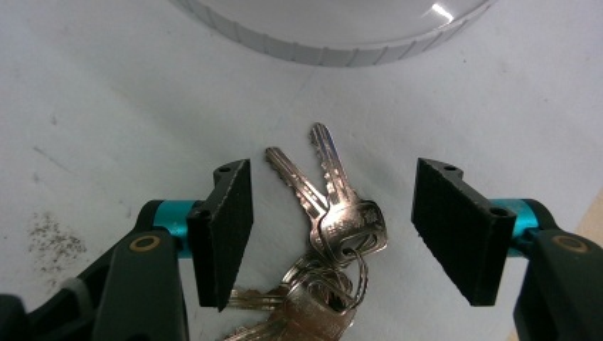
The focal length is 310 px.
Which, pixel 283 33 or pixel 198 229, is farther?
pixel 283 33

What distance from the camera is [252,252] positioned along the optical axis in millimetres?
114

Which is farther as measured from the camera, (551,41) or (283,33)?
(551,41)

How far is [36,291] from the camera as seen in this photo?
108mm

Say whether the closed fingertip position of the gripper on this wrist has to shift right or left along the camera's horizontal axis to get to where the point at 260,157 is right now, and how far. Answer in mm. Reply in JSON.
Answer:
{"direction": "left", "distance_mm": 24}

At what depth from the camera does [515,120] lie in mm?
123

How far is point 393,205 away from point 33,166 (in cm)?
13.1

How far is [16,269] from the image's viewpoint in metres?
0.11

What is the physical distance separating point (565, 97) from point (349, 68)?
91 mm

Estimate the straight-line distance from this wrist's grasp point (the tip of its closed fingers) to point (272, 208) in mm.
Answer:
20

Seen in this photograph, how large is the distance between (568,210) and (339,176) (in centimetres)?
9.7

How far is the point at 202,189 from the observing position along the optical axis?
11.3 cm

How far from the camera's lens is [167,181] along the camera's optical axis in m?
0.11

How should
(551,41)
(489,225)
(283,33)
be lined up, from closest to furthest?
(489,225) < (283,33) < (551,41)

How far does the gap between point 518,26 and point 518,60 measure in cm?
1.4

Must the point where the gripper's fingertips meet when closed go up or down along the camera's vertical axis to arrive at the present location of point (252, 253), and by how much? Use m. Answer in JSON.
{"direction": "down", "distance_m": 0.022}

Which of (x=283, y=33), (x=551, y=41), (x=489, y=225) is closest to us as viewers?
(x=489, y=225)

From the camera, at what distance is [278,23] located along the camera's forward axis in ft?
0.34

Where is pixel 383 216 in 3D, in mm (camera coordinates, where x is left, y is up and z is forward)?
(-32, -17, 118)

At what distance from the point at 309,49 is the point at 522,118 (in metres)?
0.09

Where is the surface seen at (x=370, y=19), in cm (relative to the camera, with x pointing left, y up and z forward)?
(-2.4, 5.2, 10.5)

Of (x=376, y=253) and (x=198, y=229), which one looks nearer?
(x=198, y=229)

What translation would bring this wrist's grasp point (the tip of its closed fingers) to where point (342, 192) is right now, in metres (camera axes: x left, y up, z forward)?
(-0.006, 0.000, 0.002)

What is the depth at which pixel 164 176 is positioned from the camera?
0.367 ft

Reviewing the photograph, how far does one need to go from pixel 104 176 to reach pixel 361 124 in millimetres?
96

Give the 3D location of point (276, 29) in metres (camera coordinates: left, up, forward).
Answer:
(0.008, 0.047, 0.102)

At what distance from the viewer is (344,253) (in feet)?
0.37
